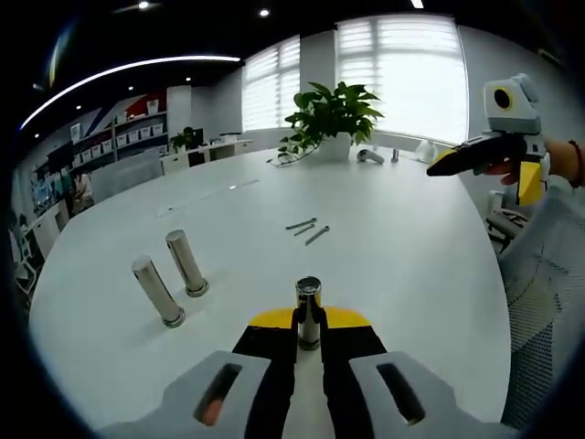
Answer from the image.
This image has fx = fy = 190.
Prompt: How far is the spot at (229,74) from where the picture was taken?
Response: roughly 358.5 cm

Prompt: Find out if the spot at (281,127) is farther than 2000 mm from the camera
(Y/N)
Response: Y

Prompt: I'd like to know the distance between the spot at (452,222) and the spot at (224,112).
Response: roughly 541.0 cm

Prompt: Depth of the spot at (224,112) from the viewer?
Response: roughly 415.6 cm

